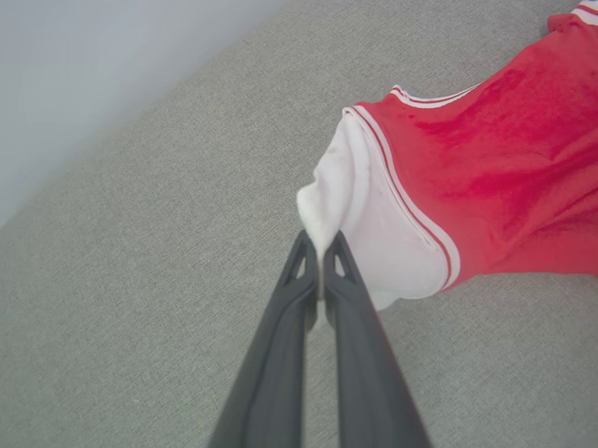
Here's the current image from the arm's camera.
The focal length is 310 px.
### Answer this for the image: the spot at pixel (19, 256) closer to the camera than the spot at pixel (184, 409)?
no

### Any idea how far the spot at pixel (55, 270) is from the spot at pixel (55, 221), in m? Number only.
0.057

### What distance separates the spot at pixel (584, 292) from the camera, in m? Number only.
0.194

### If I'm looking through this camera, how far away is the spot at pixel (392, 59), in m? Number only.
0.278

### Estimate depth: the spot at pixel (279, 239). Use m. Number only.
0.257

### Between the spot at pixel (392, 59) and the spot at pixel (19, 256), what's the distance, in m? Number only.
0.438

